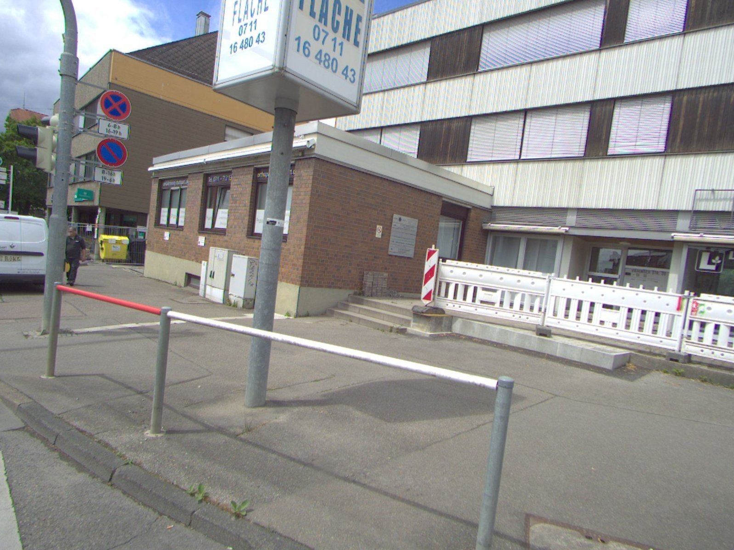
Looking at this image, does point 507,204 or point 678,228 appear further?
point 507,204

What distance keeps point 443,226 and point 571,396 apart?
9061mm

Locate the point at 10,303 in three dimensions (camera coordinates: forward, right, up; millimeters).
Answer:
(9109, -7241, -559)

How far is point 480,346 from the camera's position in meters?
8.37

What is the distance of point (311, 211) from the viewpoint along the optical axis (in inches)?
403

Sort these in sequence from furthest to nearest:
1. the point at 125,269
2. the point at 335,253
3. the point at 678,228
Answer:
the point at 125,269 > the point at 678,228 > the point at 335,253

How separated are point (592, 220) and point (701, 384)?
7.24 metres

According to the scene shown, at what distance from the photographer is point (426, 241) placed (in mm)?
13137

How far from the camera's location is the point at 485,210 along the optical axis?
1492 centimetres

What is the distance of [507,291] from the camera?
895cm

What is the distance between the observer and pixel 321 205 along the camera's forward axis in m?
10.4

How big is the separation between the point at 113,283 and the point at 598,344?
14366mm

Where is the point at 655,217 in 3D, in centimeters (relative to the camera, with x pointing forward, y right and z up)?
(1216, 768, 147)

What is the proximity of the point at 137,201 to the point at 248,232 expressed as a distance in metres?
16.7

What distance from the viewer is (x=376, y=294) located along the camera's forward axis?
11.6m

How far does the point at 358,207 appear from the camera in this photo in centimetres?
1120

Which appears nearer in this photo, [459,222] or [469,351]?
[469,351]

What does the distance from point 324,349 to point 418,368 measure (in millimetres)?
1613

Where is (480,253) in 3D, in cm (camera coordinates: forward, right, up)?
(1497, 372, 69)

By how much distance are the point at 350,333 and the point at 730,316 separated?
6249 millimetres

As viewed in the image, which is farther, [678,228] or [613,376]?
[678,228]

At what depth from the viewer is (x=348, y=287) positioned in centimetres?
1126

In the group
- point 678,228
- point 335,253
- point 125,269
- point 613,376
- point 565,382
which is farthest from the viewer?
point 125,269
